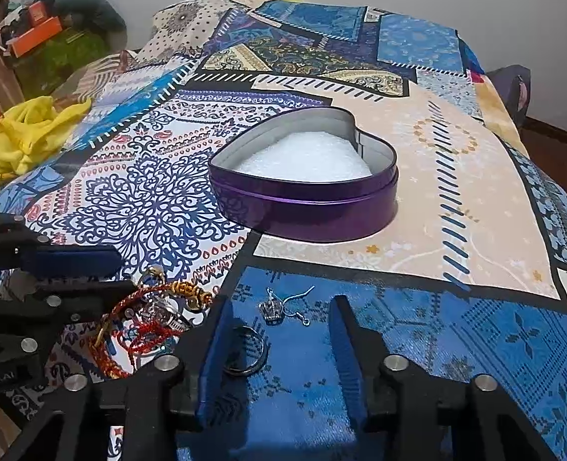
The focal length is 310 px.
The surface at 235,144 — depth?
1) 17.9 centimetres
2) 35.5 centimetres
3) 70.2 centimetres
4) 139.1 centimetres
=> 1) 17.9 centimetres
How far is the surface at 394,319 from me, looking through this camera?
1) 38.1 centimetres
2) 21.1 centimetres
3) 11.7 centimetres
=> 3) 11.7 centimetres
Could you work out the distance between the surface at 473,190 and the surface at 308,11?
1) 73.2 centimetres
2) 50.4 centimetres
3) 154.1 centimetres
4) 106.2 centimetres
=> 1) 73.2 centimetres
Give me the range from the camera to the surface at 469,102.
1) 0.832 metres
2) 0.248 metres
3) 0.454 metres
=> 3) 0.454 metres
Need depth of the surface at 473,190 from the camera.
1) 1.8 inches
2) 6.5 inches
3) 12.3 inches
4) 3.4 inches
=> 2) 6.5 inches
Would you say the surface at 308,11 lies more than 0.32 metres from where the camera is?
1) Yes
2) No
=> 1) Yes
